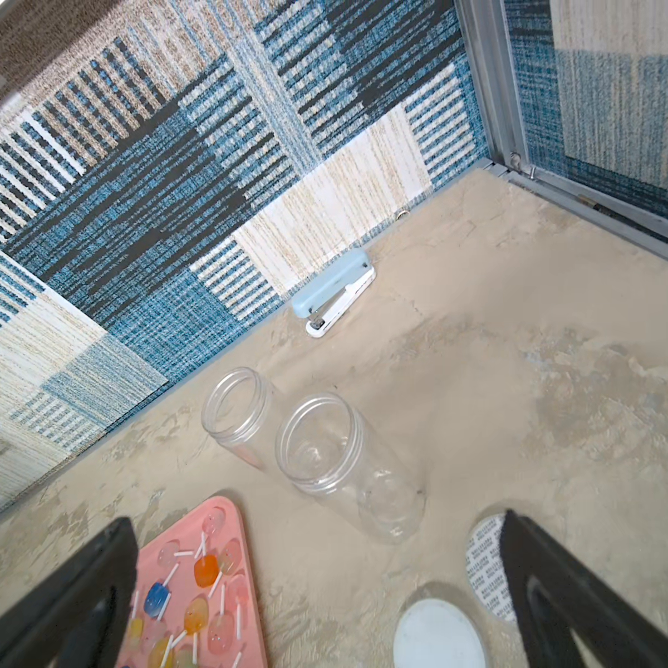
After a quarter turn clockwise of the image, which of the white disc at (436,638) or the jar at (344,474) lies closer to the left edge?
[a] the white disc [b] the jar
a
To keep clear of the white disc, should the operator jog the gripper to the left or right, as seen in the camera image?
[a] left [b] right
a
If the gripper must move away from the white disc, should it shift right or left in this view?
[a] right [b] left
b
Taking max over x of the image's centre point and the pink tray at (184,532), which would be picked, the object or the centre?
[a] the centre [b] the object
a
Which side of centre would the pink tray at (184,532) appear on in a copy of this photo wrongly mirrored left-to-right twice, right or left?
[a] right [b] left
b
